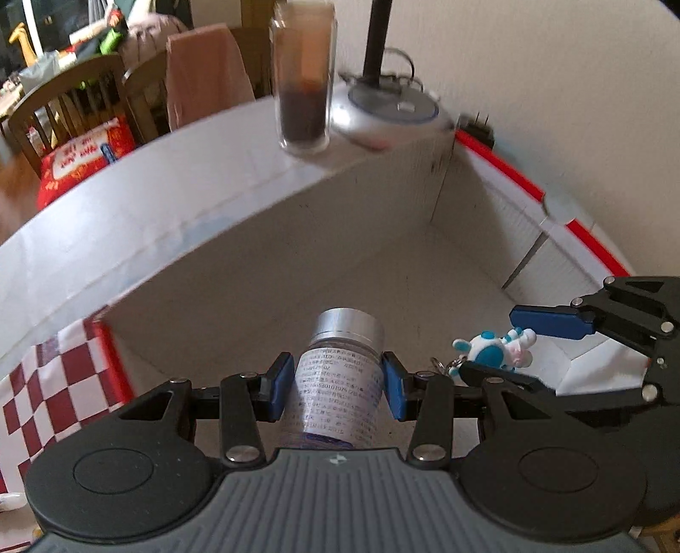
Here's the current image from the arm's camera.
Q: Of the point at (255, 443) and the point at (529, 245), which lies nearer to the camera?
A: the point at (255, 443)
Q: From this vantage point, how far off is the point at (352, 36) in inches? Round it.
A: 22 inches
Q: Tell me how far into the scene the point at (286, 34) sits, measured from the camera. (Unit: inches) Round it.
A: 9 inches
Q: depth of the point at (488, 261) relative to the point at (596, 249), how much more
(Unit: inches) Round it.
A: 4 inches
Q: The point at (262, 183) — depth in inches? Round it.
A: 13 inches
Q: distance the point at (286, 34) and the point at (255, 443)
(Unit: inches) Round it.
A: 12 inches
